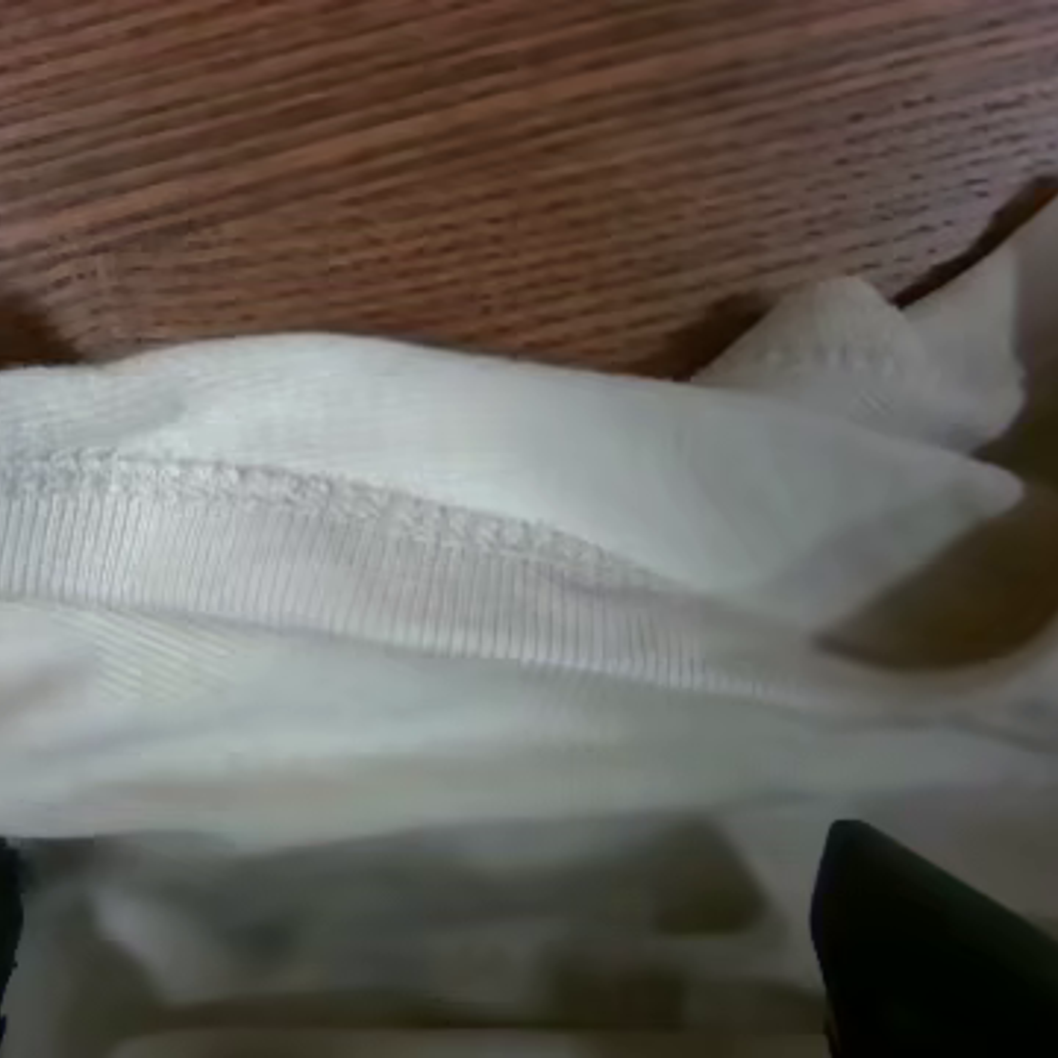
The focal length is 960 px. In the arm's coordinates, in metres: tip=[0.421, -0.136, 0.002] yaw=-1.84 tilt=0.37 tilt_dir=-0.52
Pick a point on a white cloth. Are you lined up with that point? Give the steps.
White cloth: pixel (454, 642)
Spot straight below the gripper: (410, 838)
Offset right in the image ≈ 0.004 m
Offset up in the image ≈ 0.023 m
Image right, in the arm's axes = (cos(yaw), sin(yaw)) = (cos(-1.84), sin(-1.84)) = (-0.266, -0.964)
Image up, in the arm's axes = (-sin(yaw), cos(yaw)) = (0.964, -0.266)
Move = offset right * image right + offset up * image up = 0.004 * (-0.266, -0.964) + 0.023 * (0.964, -0.266) = (0.021, -0.010) m
New position = tip + move = (0.421, -0.136) + (0.021, -0.010) = (0.442, -0.146) m
Distance to move = sqrt(0.021^2 + (-0.010)^2) = 0.023 m
Lined up (within 0.02 m)? 0.023 >= 0.02, so no
